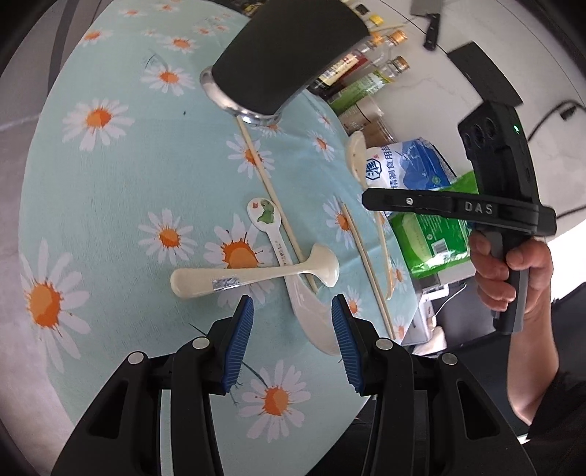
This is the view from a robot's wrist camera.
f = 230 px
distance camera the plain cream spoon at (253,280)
Depth: 0.147 m.
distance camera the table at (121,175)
Depth: 0.111 m.
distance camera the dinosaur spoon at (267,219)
Depth: 0.181 m.
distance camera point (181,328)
Depth: 0.112 m.
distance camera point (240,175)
Depth: 0.185 m.
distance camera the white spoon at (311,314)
Depth: 0.167 m.
